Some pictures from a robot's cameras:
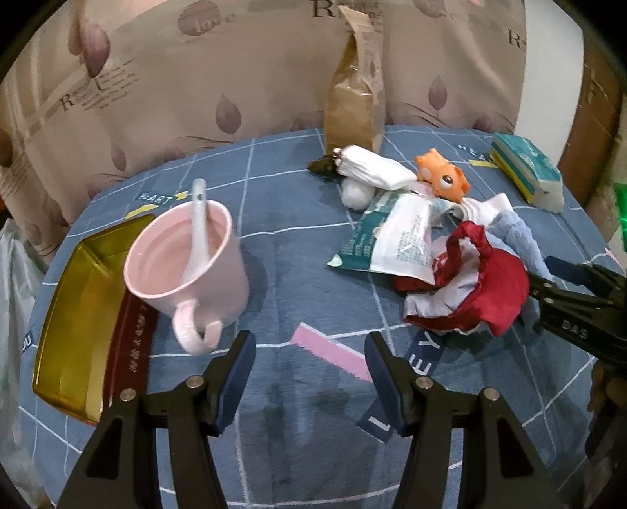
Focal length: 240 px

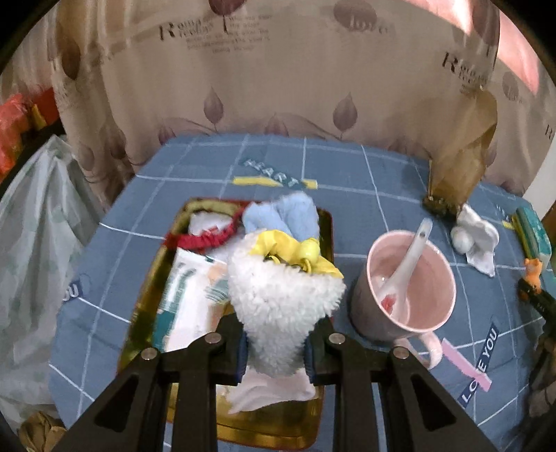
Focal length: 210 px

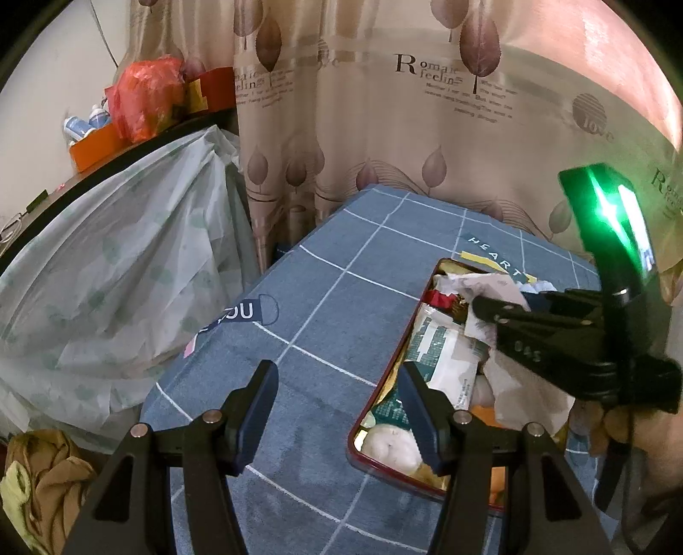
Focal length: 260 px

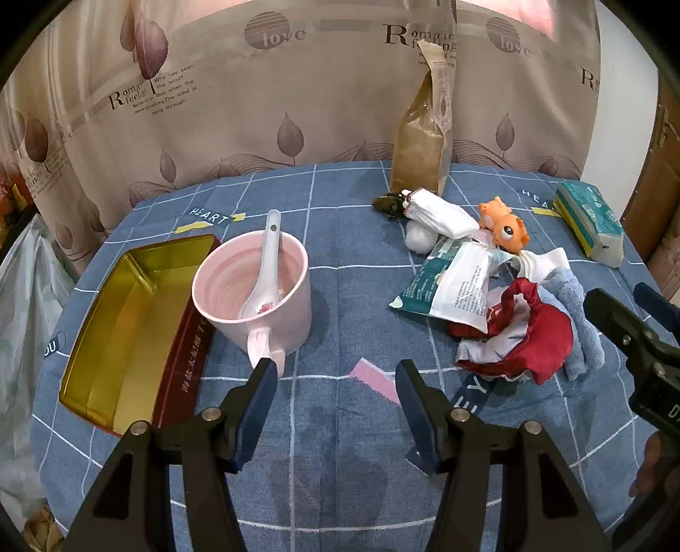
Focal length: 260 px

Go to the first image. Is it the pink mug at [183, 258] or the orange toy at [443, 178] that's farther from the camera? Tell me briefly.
The farther one is the orange toy.
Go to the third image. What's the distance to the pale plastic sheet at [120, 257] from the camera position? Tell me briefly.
The pale plastic sheet at [120, 257] sits about 43.0 cm away.
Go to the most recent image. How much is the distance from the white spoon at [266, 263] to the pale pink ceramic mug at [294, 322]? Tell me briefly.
Approximately 6.1 cm.
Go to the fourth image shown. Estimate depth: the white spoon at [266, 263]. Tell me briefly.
22.0 cm or so.
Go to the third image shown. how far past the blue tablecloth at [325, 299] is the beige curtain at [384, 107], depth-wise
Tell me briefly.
About 10.8 cm further away.
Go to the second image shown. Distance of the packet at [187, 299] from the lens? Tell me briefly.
The packet at [187, 299] sits about 17.8 cm away.
